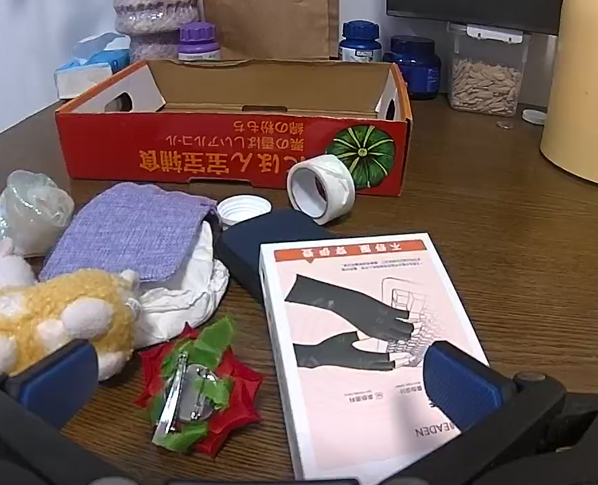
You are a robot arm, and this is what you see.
Query: Which one is more in the foreground, the point at x=37, y=51 or the point at x=174, y=349? Return JSON.
Result: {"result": "point at x=174, y=349"}
Query: Which one is more in the foreground, the point at x=378, y=96 or the point at x=556, y=291? Return JSON.
Result: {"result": "point at x=556, y=291"}
Query: Which one is more in the foreground, the point at x=138, y=227 or the point at x=574, y=44? Return JSON.
Result: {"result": "point at x=138, y=227"}
Query: Estimate depth: the point at x=269, y=182. (Unit: inches) Return JSON.
Result: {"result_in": 17.2}
